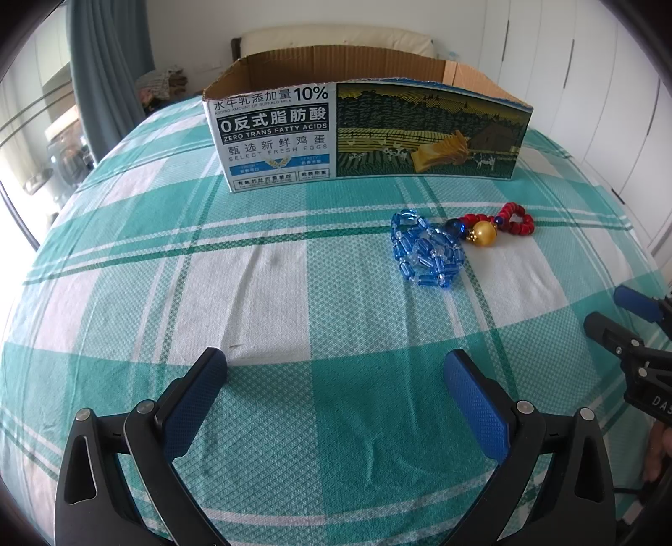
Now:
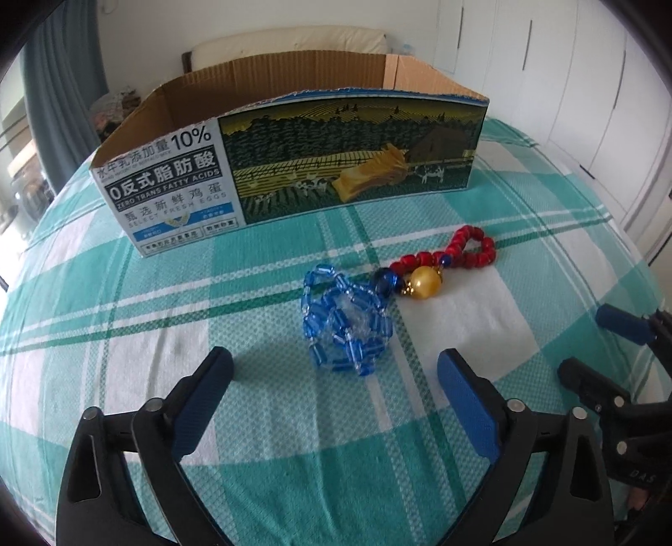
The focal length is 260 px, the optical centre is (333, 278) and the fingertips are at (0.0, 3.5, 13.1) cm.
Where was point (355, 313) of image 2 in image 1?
[434, 245]
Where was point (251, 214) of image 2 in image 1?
[342, 168]
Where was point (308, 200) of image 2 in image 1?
[391, 165]
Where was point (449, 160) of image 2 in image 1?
[499, 152]
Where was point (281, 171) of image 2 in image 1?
[375, 136]
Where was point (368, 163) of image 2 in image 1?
[440, 143]
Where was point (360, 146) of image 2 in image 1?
[436, 128]
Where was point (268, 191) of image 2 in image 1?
[361, 151]
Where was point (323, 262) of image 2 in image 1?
[405, 210]
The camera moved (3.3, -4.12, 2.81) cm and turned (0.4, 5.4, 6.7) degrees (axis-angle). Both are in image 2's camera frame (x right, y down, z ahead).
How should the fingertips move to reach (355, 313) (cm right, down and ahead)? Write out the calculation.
In image 1: (434, 245)
Lens distortion: small
With the camera's turn undone = (434, 245) rotated by (-0.4, -5.4, -6.7) degrees = (402, 238)
Shift in y = 238 - 313 = -75 px
Pixels from centre = 238 - 278 = -40 px
Depth = (focal length × move down - pixels from centre × move ahead) / shift = (260 × (-4.12) - (-40) × 2.81) / (-75) = (-1071.2 - (-112.4)) / (-75) = -958.8 / (-75) = 12.8 cm
Right of the camera = (x - centre x) × depth / focal length = (355 - 333) × 12.8 / 260 = 1.1 cm
Down from the camera = (y - centre y) × depth / focal length = (313 - 278) × 12.8 / 260 = 1.7 cm
From the fingertips = (right, down, depth) - fingertips = (1.1, 1.7, 12.8) - (0.0, 3.5, 13.1) = (1.1, -1.8, -0.3) cm
Between the fingers? maybe
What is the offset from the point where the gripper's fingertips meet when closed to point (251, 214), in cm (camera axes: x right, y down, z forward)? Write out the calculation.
In image 1: (342, 168)
Lens distortion: too large to triangulate
Depth by eye ≈ 16.0 cm
Right of the camera ≈ -5.3 cm
Down from the camera ≈ -4.1 cm
From the fingertips = (right, down, depth) - fingertips = (-5.3, -4.1, 16.0) - (0.0, 3.5, 13.1) = (-5.3, -7.6, 2.9) cm
Between the fingers? no
